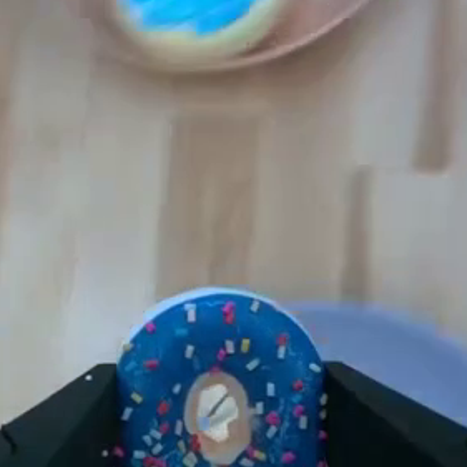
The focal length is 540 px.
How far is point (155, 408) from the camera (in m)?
0.10
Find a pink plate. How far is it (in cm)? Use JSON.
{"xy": [319, 15], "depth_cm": 25.4}
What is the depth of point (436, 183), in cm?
24.4
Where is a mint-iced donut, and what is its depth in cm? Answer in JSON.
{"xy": [193, 27], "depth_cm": 23.4}
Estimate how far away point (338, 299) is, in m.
0.25
